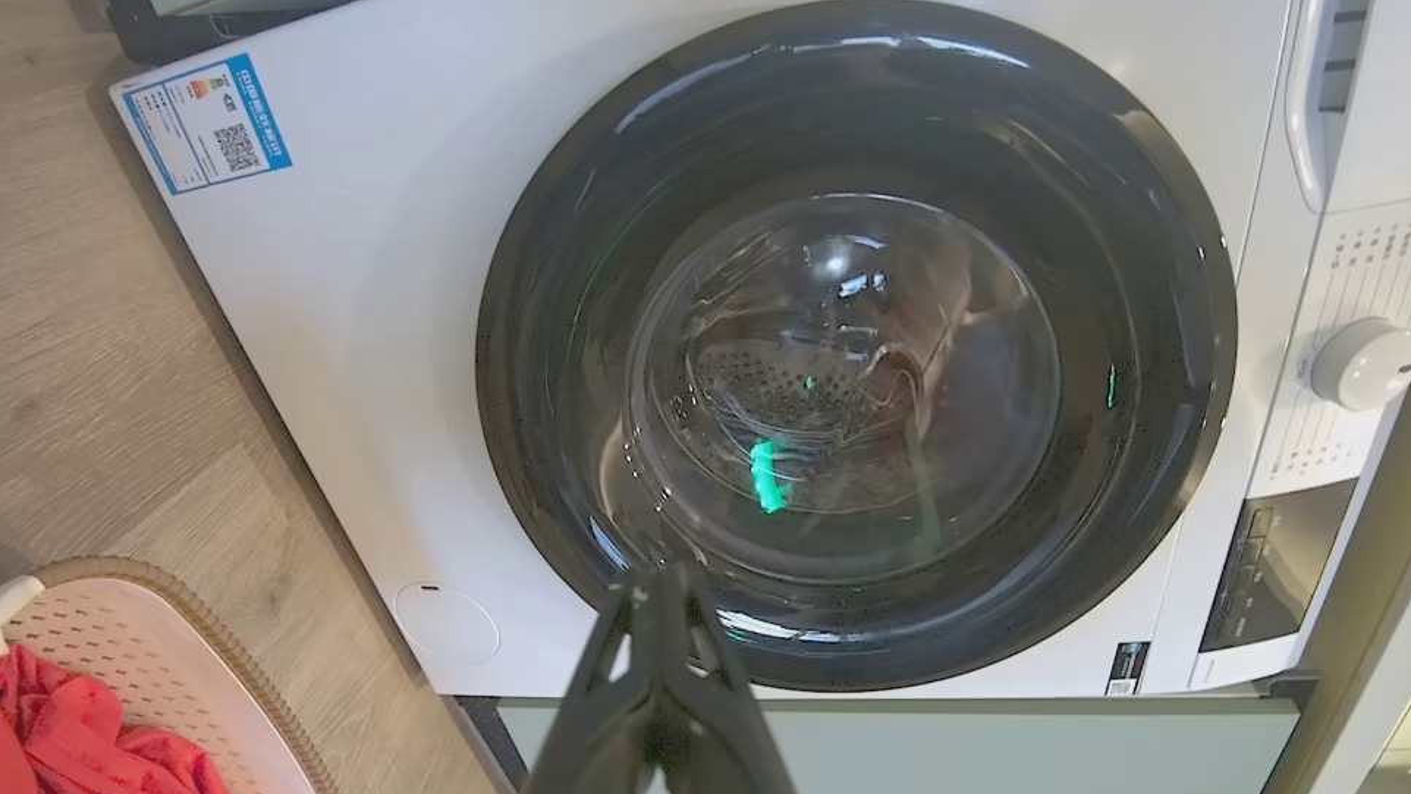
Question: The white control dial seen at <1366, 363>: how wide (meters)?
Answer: Best guess: 0.054 m.

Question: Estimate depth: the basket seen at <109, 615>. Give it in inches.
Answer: I'd say 14.8 in.

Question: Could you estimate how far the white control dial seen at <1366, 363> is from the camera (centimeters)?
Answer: 40.5 cm or so.

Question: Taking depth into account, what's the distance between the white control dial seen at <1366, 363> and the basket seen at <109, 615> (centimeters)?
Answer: Straight line: 72.2 cm.

